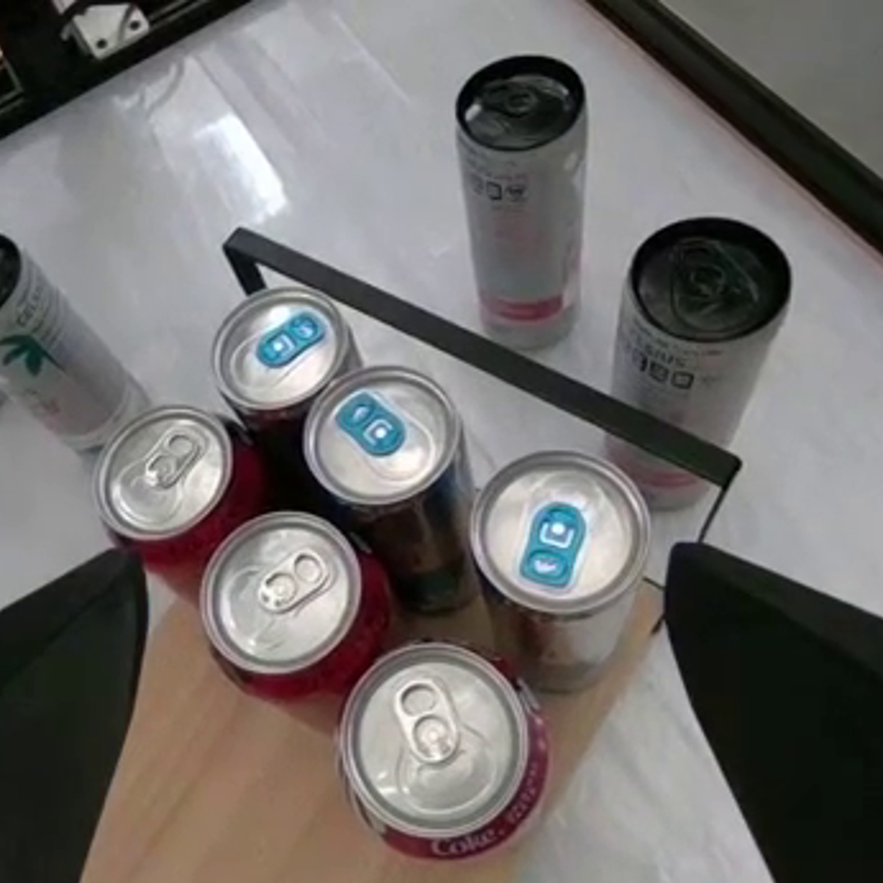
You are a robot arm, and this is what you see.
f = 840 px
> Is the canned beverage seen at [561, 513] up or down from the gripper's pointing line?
Down
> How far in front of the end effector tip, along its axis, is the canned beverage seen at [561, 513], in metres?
0.134 metres
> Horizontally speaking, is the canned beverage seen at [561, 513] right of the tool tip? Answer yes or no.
Yes
